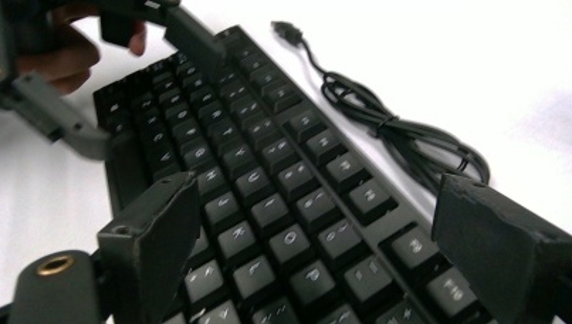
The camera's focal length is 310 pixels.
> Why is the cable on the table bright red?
The cable is actually black, not red.
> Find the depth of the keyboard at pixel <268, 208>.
~14.2 centimetres
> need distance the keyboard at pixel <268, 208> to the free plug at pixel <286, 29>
~17.8 centimetres
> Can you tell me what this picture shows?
A black keyboard with a bundled cable lies on a white surface, with dark gripper parts reaching in from the edges.
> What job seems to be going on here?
Handling a computer keyboard
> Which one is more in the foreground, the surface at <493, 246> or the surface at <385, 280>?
The surface at <493, 246>
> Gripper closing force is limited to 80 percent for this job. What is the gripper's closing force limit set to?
80 percent
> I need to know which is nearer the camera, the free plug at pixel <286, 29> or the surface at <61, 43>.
The surface at <61, 43>
